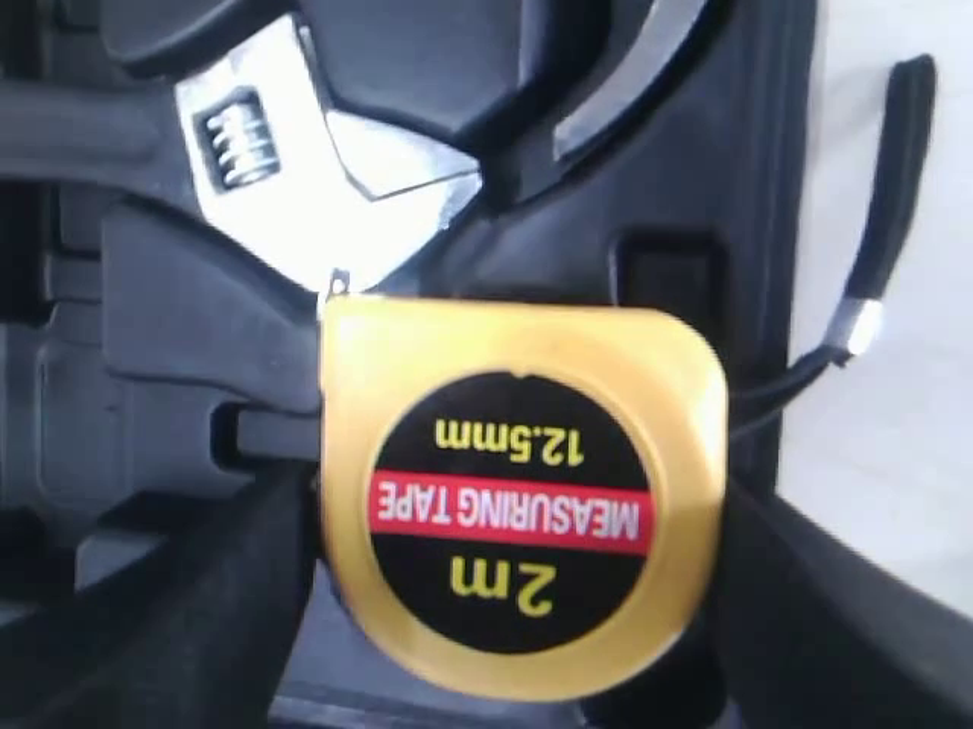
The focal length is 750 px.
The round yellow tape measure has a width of 53 millimeters.
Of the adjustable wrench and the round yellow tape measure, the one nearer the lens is the round yellow tape measure.
